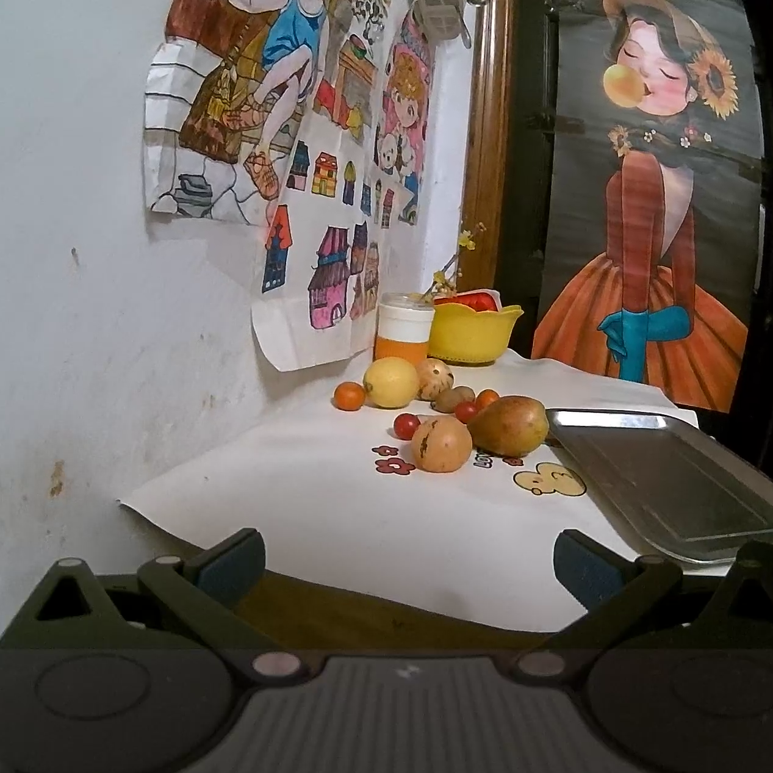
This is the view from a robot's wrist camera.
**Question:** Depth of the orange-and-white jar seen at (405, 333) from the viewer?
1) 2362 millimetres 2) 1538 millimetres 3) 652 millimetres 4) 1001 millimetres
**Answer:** 3) 652 millimetres

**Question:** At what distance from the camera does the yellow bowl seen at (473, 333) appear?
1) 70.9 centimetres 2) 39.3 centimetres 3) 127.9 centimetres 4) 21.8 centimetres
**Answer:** 1) 70.9 centimetres

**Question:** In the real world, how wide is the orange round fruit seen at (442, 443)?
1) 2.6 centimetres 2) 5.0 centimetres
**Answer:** 2) 5.0 centimetres

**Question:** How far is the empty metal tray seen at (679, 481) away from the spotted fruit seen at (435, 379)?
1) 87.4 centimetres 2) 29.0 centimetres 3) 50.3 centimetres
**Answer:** 2) 29.0 centimetres

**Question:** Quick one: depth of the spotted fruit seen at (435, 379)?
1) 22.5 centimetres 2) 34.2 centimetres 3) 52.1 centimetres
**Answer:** 3) 52.1 centimetres

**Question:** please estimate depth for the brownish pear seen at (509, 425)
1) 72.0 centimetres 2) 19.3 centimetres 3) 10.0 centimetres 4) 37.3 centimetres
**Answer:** 4) 37.3 centimetres

